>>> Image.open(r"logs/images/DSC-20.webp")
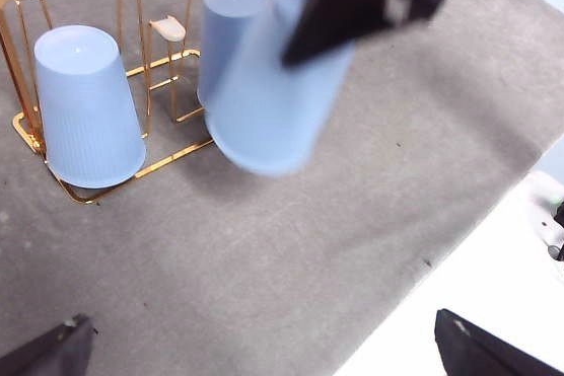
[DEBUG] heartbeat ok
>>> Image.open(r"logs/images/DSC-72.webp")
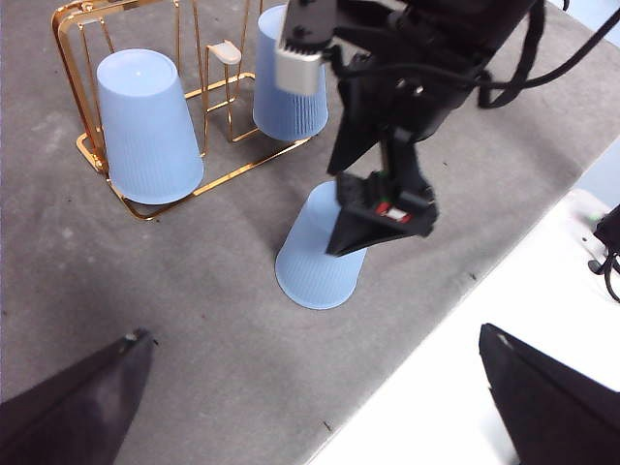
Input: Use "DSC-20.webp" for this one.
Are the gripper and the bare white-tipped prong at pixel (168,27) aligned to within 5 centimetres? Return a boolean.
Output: false
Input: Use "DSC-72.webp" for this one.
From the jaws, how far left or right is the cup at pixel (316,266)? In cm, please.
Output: Relative to the jaws, the side-to-side position of the cup at pixel (316,266) is 0.2 centimetres left.
